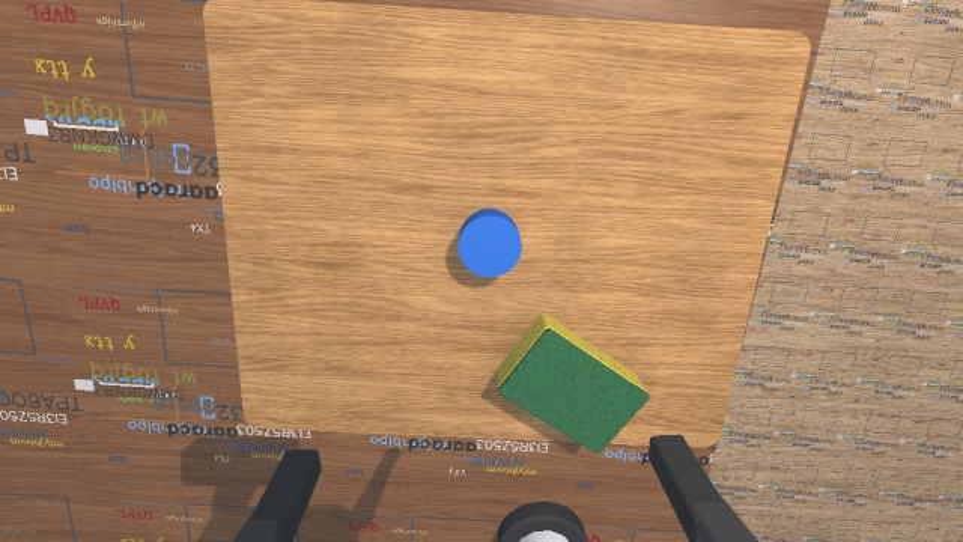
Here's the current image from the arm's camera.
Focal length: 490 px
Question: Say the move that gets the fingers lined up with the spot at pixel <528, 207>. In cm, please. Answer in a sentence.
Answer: Move 4.3 cm to the right and 0.3 cm up to align with the spot at pixel <528, 207>.

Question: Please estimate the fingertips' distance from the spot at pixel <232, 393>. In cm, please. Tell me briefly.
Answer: 40.1 cm in a straight line.

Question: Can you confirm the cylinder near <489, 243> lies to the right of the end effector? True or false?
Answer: True.

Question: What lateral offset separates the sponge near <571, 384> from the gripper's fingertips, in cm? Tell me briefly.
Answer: About 7.8 cm to the right.

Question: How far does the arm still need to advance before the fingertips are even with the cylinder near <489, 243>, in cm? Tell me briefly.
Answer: Close to 25.8 cm.

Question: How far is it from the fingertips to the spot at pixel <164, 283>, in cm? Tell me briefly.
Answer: Approximately 39.9 cm.

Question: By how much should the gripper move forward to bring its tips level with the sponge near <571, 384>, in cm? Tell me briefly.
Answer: Roughly 24.5 cm.

